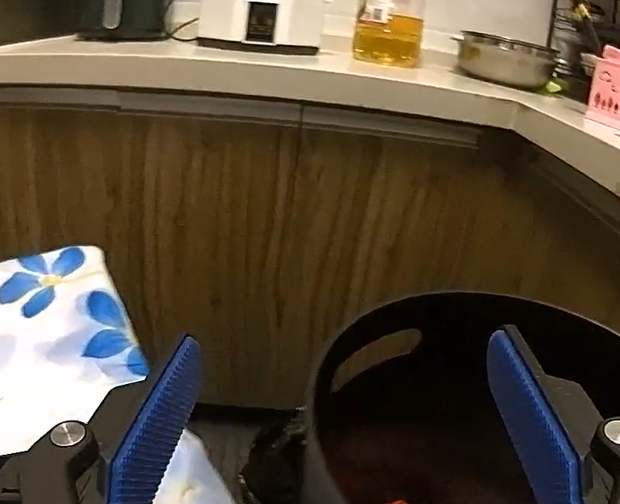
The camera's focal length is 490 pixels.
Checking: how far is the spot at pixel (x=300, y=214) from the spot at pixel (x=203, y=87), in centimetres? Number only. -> 26
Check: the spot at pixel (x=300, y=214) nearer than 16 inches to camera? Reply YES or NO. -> NO
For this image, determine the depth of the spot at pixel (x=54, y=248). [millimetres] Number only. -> 817
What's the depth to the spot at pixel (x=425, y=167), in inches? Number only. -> 30
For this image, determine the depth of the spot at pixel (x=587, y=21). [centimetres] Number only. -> 66
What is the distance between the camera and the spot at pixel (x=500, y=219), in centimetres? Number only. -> 78
